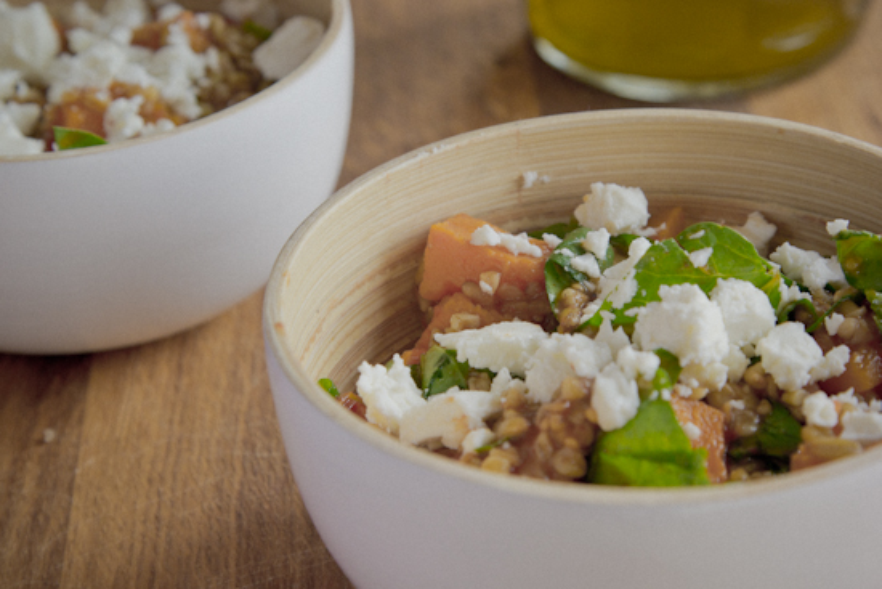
Prompt: What is the depth value of the feta cheese crumble located at (683, 326) (millimeters)? Roughly is fine. Don't use digits.
Response: two hundred seventy-one millimetres

Prompt: What is the depth value of the orange squash piece located at (473, 259) (millimeters)? Roughly is fine. Don't use digits.
Response: three hundred fifteen millimetres

Prompt: What is the depth value of the chopped herb leaf located at (683, 270) (millimeters)? Roughly is fine. Don't use digits.
Response: two hundred ninety-six millimetres

Prompt: What is the depth value of the green basil leaf located at (648, 451) (millimeters)? Roughly is fine. Don't use digits.
Response: two hundred fifty-nine millimetres

Prompt: What is the depth value of the white crumbled cheese located at (496, 345) (millimeters)? Roughly is fine. Don't use digits.
Response: two hundred ninety-two millimetres

Prompt: Give the true size of the orange squash piece located at (473, 259) along its longest axis. Answer in millimeters. Roughly is fine. Don't use digits.
Response: twenty-seven millimetres

Prompt: What width must the gripper clear to close on the green basil leaf located at (648, 451) (millimeters)? Roughly is fine. Don't use digits.
Response: twenty millimetres

Prompt: How long is the white crumbled cheese located at (496, 345) from one end to the other (millimeters)? Roughly is fine. Don't use digits.
Response: twenty-two millimetres

